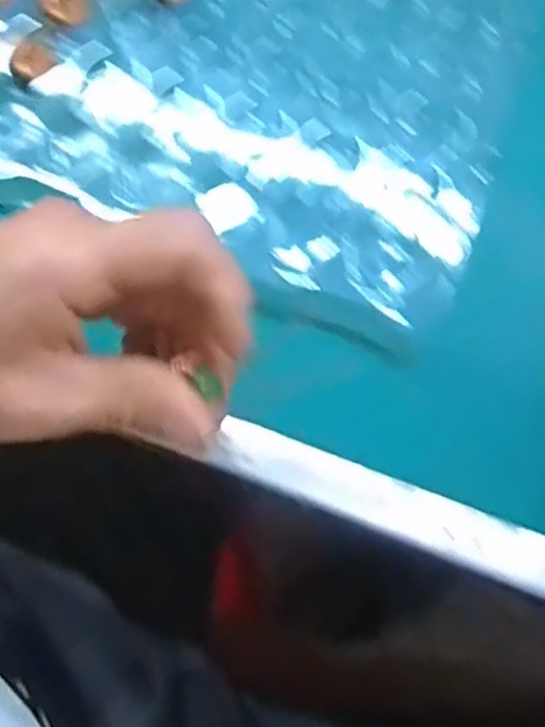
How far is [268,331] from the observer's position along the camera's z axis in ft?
1.086

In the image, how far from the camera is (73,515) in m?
0.554

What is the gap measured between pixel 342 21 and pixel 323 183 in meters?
0.086

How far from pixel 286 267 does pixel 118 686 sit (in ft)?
0.843

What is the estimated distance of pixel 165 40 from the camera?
1.126ft

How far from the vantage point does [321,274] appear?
338 mm

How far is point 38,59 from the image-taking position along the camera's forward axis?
1.101ft

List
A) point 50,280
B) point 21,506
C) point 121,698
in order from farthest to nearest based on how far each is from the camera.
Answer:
1. point 21,506
2. point 121,698
3. point 50,280

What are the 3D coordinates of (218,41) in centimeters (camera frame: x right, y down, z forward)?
(-2.6, -15.7, 34.4)

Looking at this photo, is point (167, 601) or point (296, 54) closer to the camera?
point (296, 54)

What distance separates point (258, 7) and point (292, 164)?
83 mm

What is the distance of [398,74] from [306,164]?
2.53 inches

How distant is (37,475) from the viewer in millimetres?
541

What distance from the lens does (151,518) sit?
56.1 cm

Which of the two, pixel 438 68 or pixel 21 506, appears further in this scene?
pixel 21 506

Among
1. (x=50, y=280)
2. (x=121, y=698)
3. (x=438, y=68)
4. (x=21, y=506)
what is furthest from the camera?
(x=21, y=506)

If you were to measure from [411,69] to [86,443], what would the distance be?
0.346 metres

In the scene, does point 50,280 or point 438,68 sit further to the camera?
point 438,68

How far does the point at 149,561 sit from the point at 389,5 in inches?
16.09

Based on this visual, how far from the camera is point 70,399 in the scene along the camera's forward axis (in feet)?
0.766

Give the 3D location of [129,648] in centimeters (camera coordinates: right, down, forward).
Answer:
(-8.0, 15.6, 45.3)

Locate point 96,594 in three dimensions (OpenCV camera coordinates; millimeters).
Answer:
(-100, 128, 454)

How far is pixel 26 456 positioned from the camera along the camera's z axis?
0.536m
